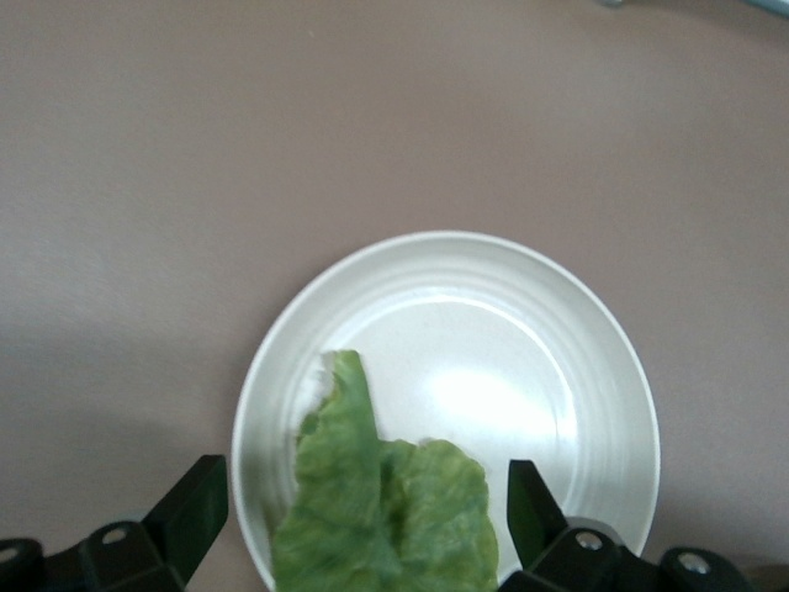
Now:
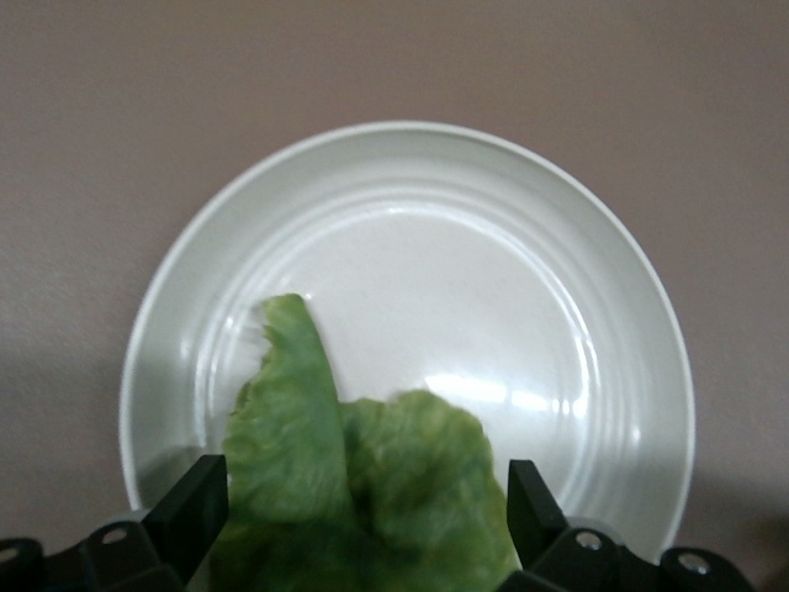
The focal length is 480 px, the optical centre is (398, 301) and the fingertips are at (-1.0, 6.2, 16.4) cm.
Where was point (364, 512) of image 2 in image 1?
[389, 527]
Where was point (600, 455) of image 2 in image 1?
[590, 476]
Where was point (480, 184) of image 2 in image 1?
[504, 277]
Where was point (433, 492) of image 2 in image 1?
[441, 520]
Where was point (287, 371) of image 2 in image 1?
[345, 409]
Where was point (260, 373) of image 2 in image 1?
[326, 407]
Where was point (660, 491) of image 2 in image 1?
[635, 507]
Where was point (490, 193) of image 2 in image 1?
[511, 283]
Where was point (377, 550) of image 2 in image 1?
[396, 559]
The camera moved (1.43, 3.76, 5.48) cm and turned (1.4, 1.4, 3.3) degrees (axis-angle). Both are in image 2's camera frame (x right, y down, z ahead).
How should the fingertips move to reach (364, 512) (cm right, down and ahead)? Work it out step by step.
In image 1: (389, 527)
Lens distortion: small
Without the rotation = (389, 527) rotated by (-1.4, -1.4, -3.3) degrees = (391, 542)
Parallax in y = 542 − 512 = 30 px
Pixels from centre = 542 − 301 = 241 px
Depth = (focal length × move down − pixels from centre × move ahead) ÷ parallax = (480 × 3.76 − 241 × 5.48) ÷ 30 = (1804.8 − 1320.68) ÷ 30 = 484.12 ÷ 30 = 16.1 cm
Right of the camera = (x − centre x) × depth ÷ focal length = (364 − 398) × 16.1 ÷ 480 = -1.1 cm
Down from the camera = (y − centre y) × depth ÷ focal length = (512 − 301) × 16.1 ÷ 480 = 7.1 cm
From the fingertips = (right, down, depth) − fingertips = (-1.1, 7.1, 16.1) − (-1.0, 6.2, 16.4) = (-0.1, 0.9, -0.3) cm
Between the fingers? yes
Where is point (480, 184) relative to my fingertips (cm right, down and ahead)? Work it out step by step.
In image 1: (504, 277)
Lens distortion: small
Without the rotation = (504, 277) rotated by (-1.4, -1.4, -3.3) degrees = (490, 283)
Parallax in y = 283 − 184 = 99 px
Pixels from centre = 283 − 301 = -18 px
Depth = (focal length × move down − pixels from centre × move ahead) ÷ parallax = (480 × 3.76 − (-18) × 5.48) ÷ 99 = (1804.8 − (-98.64)) ÷ 99 = 1903.44 ÷ 99 = 19.2 cm
Right of the camera = (x − centre x) × depth ÷ focal length = (480 − 398) × 19.2 ÷ 480 = 3.3 cm
Down from the camera = (y − centre y) × depth ÷ focal length = (184 − 301) × 19.2 ÷ 480 = -4.7 cm
From the fingertips = (right, down, depth) − fingertips = (3.3, -4.7, 19.2) − (-1.0, 6.2, 16.4) = (4.3, -10.9, 2.8) cm
Between the fingers? no
